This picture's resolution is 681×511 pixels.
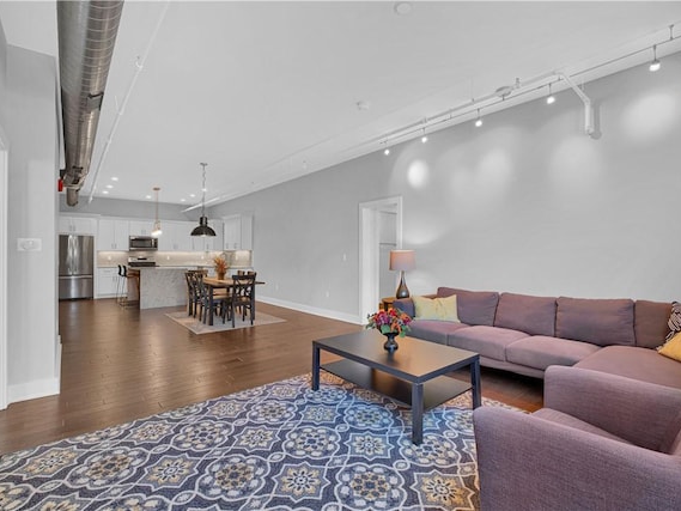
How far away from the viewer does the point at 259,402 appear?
291 centimetres

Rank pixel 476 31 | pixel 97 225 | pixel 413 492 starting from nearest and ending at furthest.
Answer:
pixel 413 492
pixel 476 31
pixel 97 225

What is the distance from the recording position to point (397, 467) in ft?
6.64

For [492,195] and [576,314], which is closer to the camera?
[576,314]

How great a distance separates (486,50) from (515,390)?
307 cm

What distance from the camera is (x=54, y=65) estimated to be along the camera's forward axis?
126 inches

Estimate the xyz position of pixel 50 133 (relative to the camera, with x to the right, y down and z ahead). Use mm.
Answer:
(-2600, -1099, 3183)

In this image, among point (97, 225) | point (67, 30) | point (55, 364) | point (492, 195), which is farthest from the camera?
point (97, 225)

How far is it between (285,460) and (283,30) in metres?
3.06

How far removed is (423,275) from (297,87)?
10.3 feet

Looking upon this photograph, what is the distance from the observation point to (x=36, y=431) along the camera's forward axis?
252 centimetres

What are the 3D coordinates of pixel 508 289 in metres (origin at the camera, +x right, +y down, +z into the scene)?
(2.09, 0.42, 4.26)

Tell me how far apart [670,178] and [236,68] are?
414 cm

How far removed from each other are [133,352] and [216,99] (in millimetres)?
3259

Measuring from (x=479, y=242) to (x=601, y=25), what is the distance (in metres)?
2.50

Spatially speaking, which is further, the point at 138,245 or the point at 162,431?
the point at 138,245

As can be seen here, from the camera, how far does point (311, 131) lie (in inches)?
194

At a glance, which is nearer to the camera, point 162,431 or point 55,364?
point 162,431

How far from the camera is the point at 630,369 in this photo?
7.78ft

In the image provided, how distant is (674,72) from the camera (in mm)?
3067

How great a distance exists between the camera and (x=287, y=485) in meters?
1.88

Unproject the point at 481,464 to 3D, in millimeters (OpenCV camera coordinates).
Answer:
(561, 830, 1358)

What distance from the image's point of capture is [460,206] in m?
4.76
